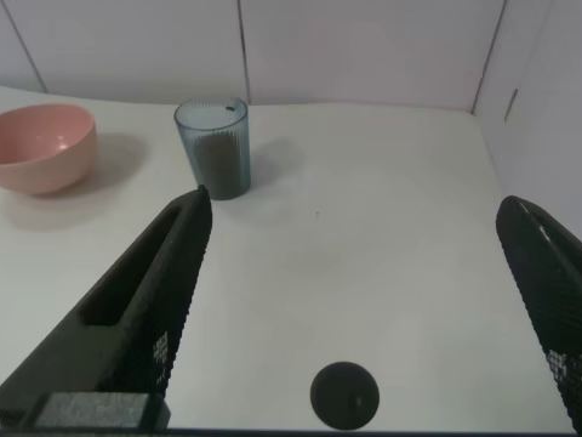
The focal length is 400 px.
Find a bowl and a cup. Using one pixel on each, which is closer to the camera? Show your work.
Bowl: at (29, 145), depth ≈ 53.8 cm
Cup: at (212, 147), depth ≈ 44.6 cm
Depths: 44.6 < 53.8
Answer: cup
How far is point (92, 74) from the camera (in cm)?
71.5
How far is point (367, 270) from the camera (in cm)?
43.1
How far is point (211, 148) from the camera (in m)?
0.45
